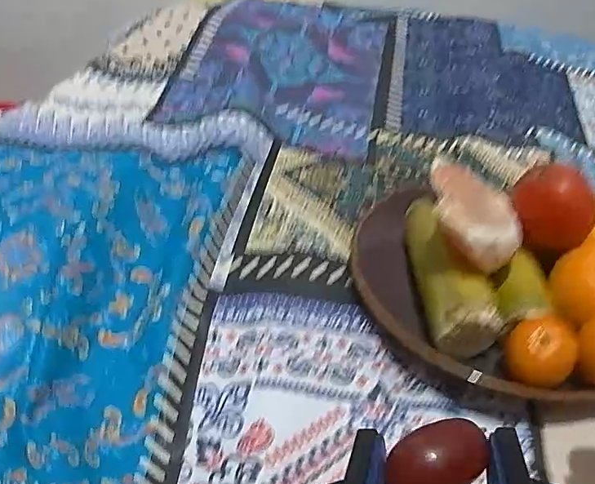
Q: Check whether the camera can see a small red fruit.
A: Yes
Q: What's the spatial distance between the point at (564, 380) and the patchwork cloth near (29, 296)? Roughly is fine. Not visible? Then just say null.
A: Approx. 27 cm
